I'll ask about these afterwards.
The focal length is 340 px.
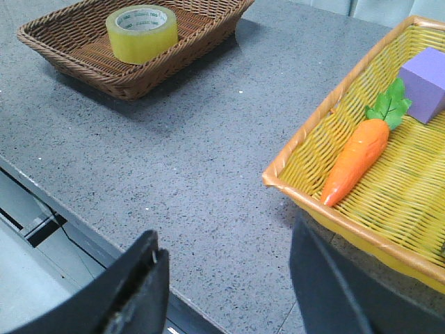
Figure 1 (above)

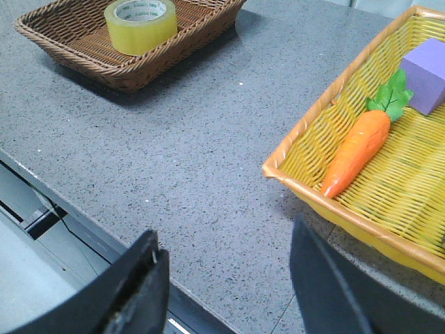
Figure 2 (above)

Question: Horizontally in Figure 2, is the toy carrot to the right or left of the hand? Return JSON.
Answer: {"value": "right"}

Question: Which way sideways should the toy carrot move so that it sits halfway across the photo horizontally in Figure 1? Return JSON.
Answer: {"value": "left"}

